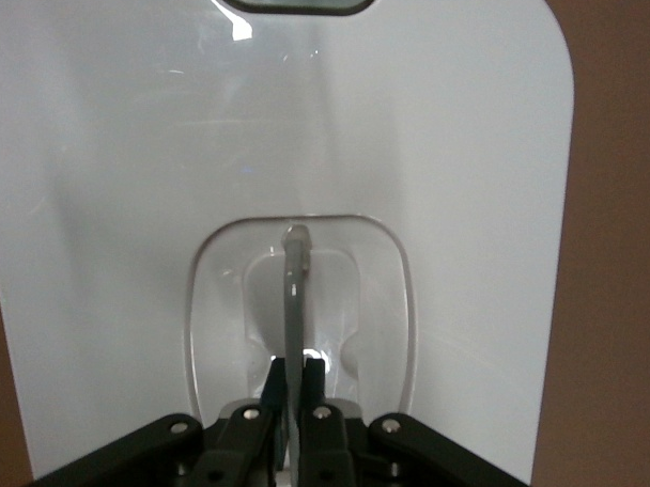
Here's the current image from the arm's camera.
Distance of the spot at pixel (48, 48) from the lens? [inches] 7.4
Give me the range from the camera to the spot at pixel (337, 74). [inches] 7.8
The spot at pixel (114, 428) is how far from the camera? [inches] 8.4
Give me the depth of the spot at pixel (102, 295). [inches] 8.1
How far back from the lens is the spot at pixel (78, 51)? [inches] 7.4
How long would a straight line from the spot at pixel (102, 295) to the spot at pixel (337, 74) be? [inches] 6.2
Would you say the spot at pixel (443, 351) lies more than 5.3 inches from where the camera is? Yes.
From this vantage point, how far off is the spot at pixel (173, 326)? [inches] 8.4
